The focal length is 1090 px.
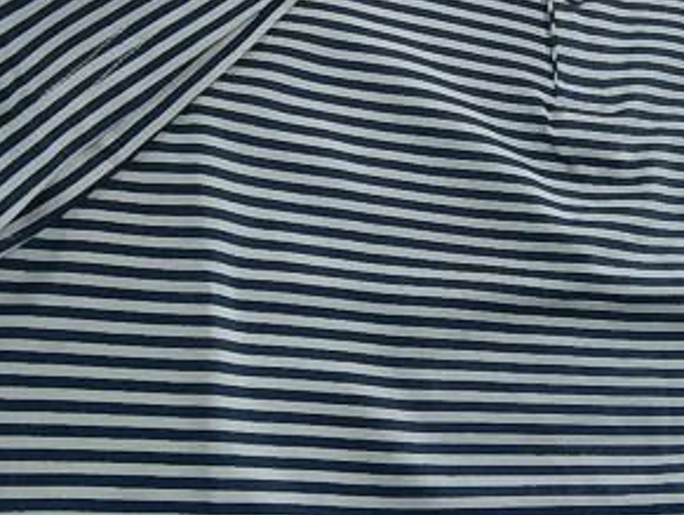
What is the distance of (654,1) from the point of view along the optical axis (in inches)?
16.00

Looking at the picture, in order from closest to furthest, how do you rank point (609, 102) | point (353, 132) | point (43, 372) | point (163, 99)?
1. point (43, 372)
2. point (163, 99)
3. point (353, 132)
4. point (609, 102)

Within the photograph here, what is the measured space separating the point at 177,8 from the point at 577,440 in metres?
0.18

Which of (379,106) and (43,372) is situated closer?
(43,372)

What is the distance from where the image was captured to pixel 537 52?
1.233ft

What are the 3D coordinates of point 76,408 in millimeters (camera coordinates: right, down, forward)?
(-70, 39, 292)

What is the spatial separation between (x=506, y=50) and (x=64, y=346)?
7.06 inches

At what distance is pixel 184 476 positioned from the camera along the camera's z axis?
0.30 metres

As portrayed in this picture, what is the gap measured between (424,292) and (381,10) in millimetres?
94

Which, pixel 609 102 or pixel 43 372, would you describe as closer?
pixel 43 372

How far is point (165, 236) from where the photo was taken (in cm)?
31.1

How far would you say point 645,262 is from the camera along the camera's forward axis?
37.4 centimetres

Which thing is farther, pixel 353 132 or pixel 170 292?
pixel 353 132

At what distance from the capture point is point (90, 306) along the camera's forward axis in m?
0.30

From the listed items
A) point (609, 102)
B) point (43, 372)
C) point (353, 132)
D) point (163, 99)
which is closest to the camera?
point (43, 372)

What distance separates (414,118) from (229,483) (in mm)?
127

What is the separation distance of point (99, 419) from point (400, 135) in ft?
0.42

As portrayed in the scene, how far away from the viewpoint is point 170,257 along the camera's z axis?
1.018 feet

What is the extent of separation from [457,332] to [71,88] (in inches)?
5.40

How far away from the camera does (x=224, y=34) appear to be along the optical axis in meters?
0.33

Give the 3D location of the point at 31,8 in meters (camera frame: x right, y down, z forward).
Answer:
(-0.088, -0.070, 0.302)

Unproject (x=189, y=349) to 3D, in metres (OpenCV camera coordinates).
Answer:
(-0.042, 0.025, 0.306)

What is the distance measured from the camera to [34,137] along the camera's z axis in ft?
0.97
